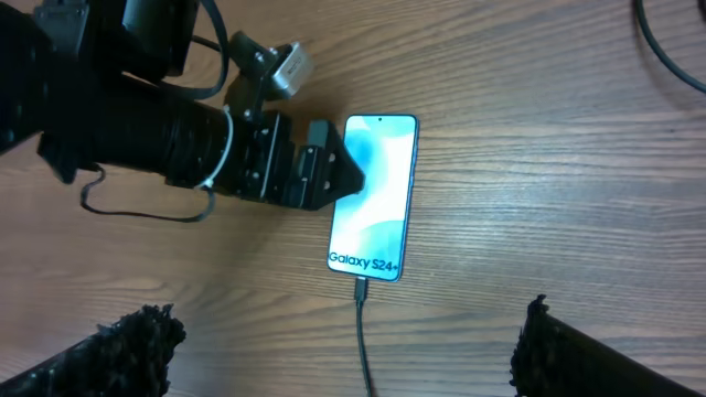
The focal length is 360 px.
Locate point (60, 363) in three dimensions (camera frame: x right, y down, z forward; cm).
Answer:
(-5.1, 3.0, 6.3)

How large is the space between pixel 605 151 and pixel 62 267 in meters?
0.689

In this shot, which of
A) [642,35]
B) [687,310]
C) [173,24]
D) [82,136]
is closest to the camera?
[82,136]

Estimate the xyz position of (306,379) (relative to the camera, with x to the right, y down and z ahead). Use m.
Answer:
(-0.044, 0.184, 0.358)

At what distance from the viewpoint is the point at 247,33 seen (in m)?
0.443

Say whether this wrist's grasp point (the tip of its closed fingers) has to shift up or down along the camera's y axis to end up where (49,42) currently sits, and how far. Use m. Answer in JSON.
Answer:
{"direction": "up", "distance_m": 0.105}

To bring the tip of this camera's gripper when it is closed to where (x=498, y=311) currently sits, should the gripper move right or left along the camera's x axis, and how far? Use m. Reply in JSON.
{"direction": "right", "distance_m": 0.125}

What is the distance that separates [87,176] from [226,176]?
40.6cm

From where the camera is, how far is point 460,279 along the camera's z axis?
0.314m

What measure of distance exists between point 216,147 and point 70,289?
17.48 inches

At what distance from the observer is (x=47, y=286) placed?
0.532 m

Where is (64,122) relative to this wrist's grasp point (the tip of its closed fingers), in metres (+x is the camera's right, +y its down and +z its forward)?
(-0.138, -0.071, 0.076)

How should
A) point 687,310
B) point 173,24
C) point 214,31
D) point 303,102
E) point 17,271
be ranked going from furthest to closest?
point 17,271 → point 214,31 → point 303,102 → point 687,310 → point 173,24

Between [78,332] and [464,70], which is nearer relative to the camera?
[464,70]

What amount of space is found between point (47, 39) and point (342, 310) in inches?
11.60

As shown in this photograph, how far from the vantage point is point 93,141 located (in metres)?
0.194

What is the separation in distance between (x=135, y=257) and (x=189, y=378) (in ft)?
0.566

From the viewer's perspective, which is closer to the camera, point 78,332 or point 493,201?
point 493,201

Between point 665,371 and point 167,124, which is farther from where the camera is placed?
point 665,371

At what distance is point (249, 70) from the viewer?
0.278m

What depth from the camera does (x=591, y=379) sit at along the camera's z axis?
0.069 metres

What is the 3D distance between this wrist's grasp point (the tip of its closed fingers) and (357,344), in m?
0.269

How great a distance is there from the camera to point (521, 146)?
1.011 ft

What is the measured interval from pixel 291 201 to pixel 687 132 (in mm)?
300

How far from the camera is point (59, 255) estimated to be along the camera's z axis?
531 mm

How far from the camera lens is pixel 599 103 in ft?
0.950

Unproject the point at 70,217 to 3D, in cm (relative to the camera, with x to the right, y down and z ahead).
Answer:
(-42.0, 3.2, 53.2)
